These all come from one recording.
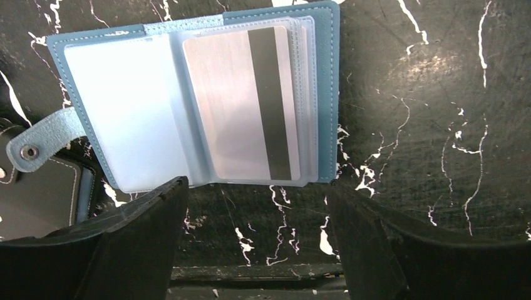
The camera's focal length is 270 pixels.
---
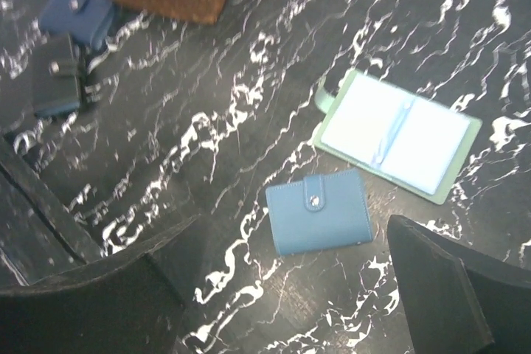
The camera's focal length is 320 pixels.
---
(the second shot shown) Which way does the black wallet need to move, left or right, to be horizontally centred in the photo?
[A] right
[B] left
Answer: A
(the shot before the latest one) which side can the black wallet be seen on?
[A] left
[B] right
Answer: A
